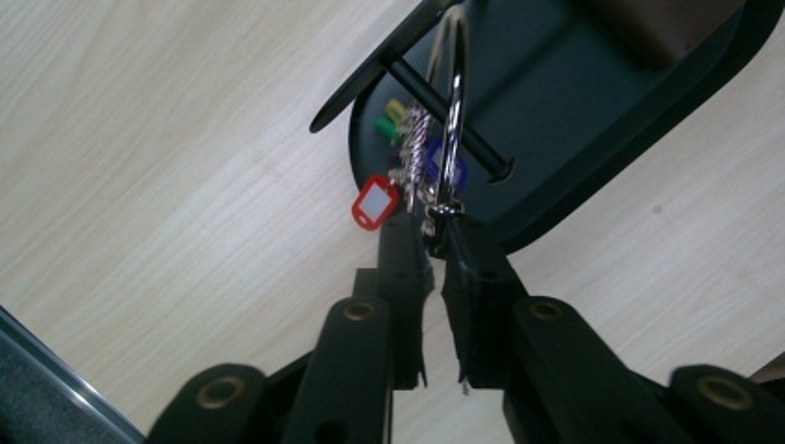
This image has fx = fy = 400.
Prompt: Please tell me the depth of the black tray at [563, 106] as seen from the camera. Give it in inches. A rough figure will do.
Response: 11

